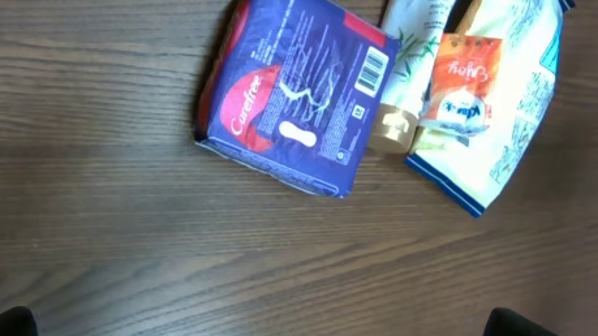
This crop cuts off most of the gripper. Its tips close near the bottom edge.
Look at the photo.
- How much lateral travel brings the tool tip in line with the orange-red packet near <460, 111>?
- 15.9cm right
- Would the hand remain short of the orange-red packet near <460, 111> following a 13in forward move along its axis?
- no
